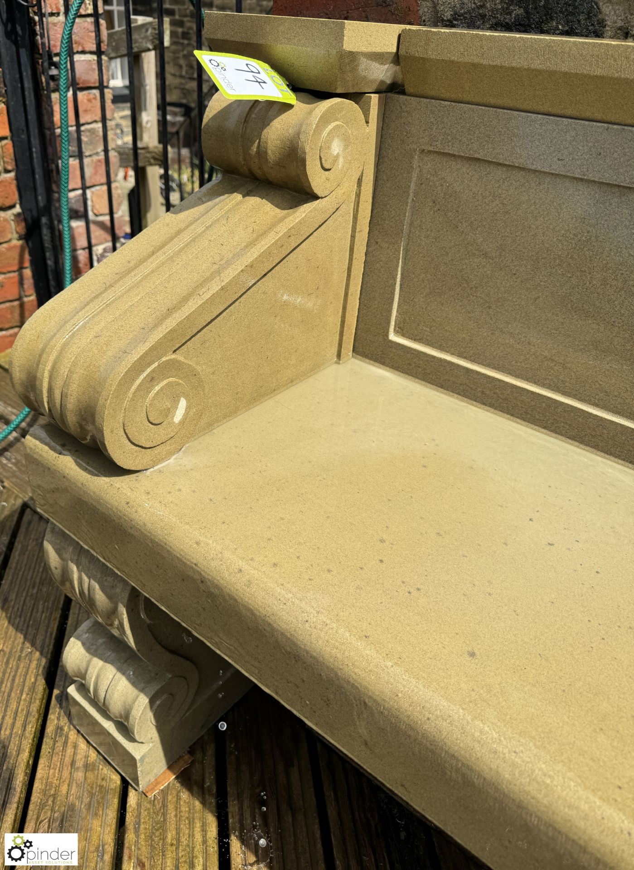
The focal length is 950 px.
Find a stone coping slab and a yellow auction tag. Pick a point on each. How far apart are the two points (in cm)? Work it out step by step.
Stone coping slab: pixel (312, 50), depth ≈ 87.4 cm
Yellow auction tag: pixel (245, 77), depth ≈ 85.1 cm
Offset across the image ≈ 6.9 cm
Depth offset = 87.4 - 85.1 = 2.3 cm
Total distance = √(offset across the image² + depth offset²) = √(6.9² + 2.3²) = 7.3 cm
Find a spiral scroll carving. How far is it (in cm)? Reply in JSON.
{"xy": [286, 140], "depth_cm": 87.8}
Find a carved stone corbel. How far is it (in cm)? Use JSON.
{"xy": [212, 286], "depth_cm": 85.0}
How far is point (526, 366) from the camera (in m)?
0.941
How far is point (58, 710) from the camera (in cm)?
102.8
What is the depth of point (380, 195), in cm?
97.7
